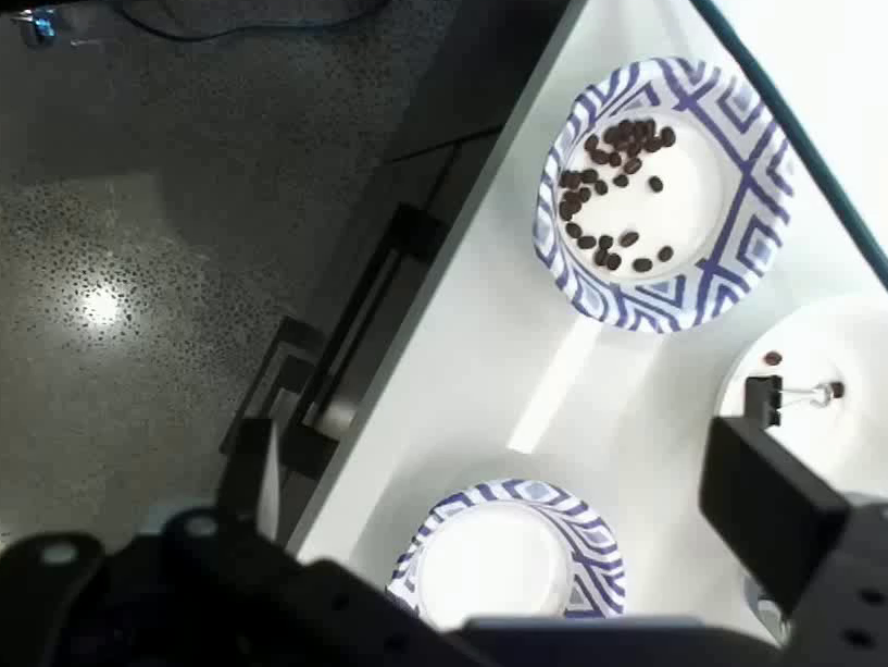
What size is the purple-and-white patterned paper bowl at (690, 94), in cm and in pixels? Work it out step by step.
Physical size ≈ 15.2 cm
Opposite edges: (628, 329), (702, 62)
Size in pixels = √((702 - 628)² + (329 - 62)²) = 277 px
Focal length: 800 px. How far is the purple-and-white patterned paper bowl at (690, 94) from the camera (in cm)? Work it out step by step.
Distance from the camera = focal length · physical size / size in pixels = 800 · 15.2 / 277 = 43.9 cm
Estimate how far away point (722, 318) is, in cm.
49.6
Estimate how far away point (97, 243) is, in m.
1.321
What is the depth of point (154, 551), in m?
0.115
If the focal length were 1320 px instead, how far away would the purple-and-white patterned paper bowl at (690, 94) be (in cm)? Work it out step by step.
Distance from the camera = focal length · physical size / size in pixels = 1320 · 15.2 / 277 = 72.4 cm
